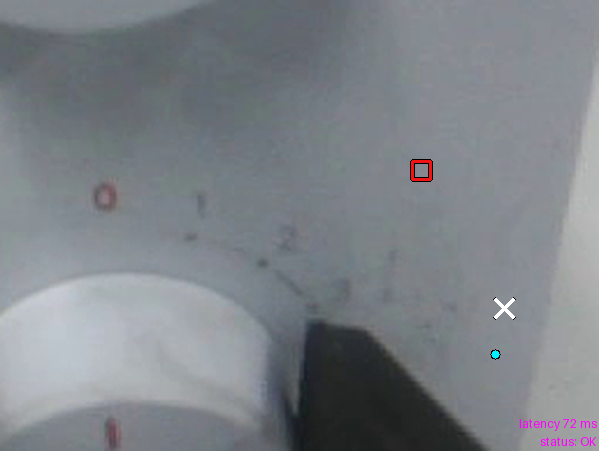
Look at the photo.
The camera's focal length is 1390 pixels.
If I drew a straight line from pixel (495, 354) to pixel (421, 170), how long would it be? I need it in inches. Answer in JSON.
{"answer_in": 1}
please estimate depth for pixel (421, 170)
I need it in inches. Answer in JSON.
{"answer_in": 5}
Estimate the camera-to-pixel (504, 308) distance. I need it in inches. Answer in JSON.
{"answer_in": 6}
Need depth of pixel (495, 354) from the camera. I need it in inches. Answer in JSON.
{"answer_in": 6}
